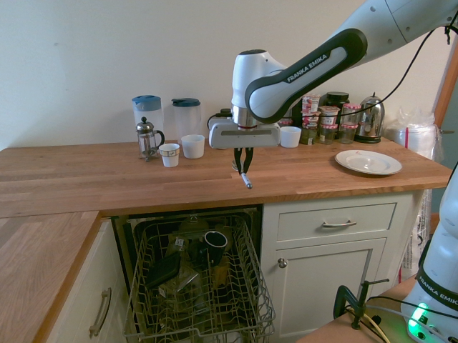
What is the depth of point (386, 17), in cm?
48.4
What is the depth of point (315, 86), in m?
0.549
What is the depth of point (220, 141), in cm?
78.0
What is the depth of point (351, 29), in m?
0.499
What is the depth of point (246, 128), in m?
0.755
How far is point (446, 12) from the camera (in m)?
0.464
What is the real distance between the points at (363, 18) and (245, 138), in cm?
38.5
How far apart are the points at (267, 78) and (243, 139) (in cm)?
23.3
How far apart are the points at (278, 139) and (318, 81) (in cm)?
27.2
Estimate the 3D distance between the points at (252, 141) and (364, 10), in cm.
39.3
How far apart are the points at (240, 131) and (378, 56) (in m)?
0.362
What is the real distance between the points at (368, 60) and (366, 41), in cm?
4.2
